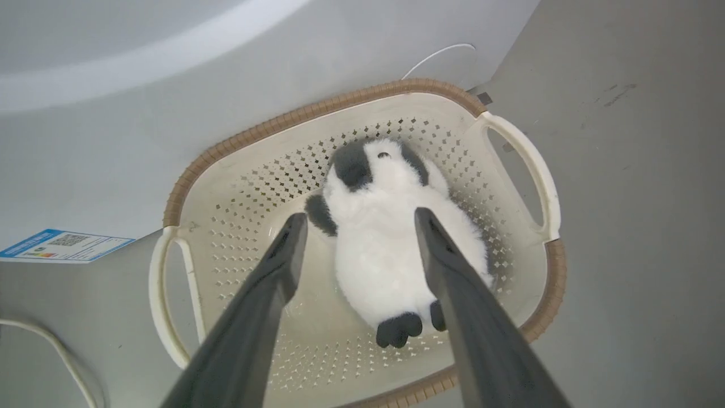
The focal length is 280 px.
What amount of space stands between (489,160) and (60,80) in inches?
12.27

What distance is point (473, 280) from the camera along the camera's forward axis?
0.224 feet

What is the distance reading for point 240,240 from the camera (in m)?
0.326

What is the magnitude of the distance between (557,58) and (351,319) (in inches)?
19.60

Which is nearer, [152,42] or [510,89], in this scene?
[152,42]

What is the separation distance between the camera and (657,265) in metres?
0.333

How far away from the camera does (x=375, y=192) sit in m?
0.269

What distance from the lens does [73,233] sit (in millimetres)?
279

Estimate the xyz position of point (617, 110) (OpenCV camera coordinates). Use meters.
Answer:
(0.388, -0.128, 0.395)

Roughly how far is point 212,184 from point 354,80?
16.7 cm

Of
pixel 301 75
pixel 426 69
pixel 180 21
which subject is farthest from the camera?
pixel 426 69

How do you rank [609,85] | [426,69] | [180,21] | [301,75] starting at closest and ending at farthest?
[180,21], [301,75], [426,69], [609,85]

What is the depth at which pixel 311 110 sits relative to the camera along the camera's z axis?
0.842 ft

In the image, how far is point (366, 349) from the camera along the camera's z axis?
0.279 meters

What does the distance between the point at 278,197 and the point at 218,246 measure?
0.320 feet

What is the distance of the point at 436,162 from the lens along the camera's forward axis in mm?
324

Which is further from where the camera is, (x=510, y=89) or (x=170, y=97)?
(x=510, y=89)

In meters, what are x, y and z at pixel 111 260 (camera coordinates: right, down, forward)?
(-0.349, 0.092, 0.382)

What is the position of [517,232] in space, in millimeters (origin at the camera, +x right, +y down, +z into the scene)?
(137, 32, 235)

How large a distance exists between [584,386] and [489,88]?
40.7 centimetres

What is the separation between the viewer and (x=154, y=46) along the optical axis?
0.547ft

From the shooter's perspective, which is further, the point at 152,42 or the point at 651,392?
the point at 651,392

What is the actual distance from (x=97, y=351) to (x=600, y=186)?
28.32 inches
